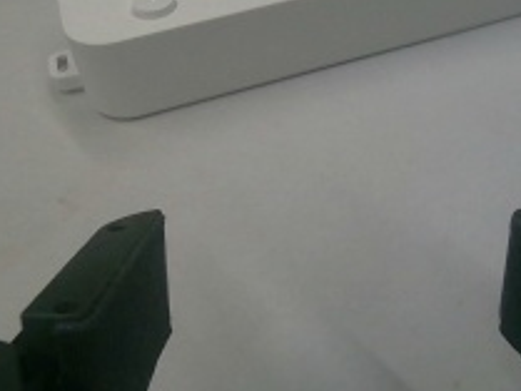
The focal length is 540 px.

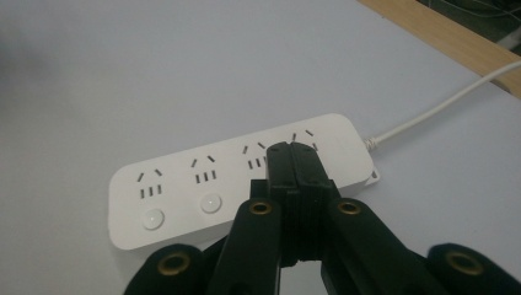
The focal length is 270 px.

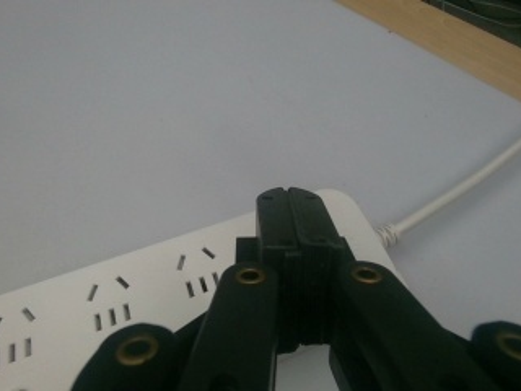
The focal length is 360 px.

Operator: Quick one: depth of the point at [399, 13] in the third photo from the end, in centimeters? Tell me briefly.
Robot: That's 19.9 cm.
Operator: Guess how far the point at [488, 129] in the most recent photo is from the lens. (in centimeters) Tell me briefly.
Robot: It's about 26.1 cm away.
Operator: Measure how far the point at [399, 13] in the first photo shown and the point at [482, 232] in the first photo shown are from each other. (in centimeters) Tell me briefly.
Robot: They're about 9.1 cm apart.
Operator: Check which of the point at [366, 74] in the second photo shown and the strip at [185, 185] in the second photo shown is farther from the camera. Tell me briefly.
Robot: The point at [366, 74] in the second photo shown, by depth.
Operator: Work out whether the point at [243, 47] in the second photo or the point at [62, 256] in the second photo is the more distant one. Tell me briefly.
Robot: It's the point at [243, 47] in the second photo.
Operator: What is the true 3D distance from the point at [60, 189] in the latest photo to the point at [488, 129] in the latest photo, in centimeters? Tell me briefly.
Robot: It's about 30.1 cm.
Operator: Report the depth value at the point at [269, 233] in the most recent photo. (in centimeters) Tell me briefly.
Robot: The camera is 8.6 cm from the point at [269, 233] in the most recent photo.
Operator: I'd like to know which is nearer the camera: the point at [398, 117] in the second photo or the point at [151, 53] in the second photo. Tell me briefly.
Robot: The point at [398, 117] in the second photo, it seems.
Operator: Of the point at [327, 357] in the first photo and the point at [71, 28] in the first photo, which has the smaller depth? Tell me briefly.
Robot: The point at [327, 357] in the first photo is closest.
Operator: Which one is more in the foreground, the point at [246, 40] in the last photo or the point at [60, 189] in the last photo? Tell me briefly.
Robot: The point at [60, 189] in the last photo, by the look of it.
